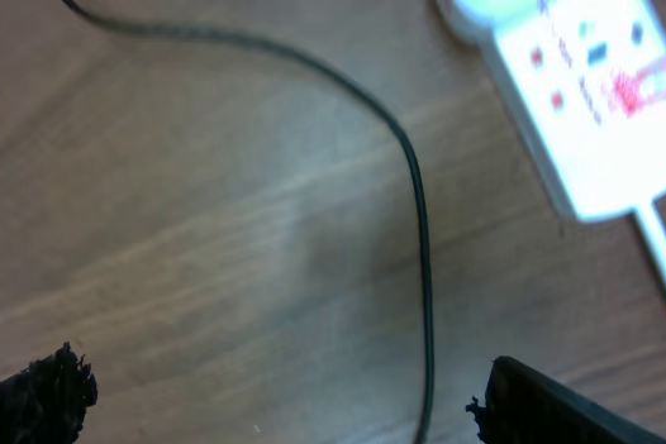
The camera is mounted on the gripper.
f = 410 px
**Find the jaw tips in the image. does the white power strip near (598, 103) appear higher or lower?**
higher

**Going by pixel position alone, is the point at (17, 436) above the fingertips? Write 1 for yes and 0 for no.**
0

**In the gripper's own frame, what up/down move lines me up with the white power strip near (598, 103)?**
up by 1.8 in

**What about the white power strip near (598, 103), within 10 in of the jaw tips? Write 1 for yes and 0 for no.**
1

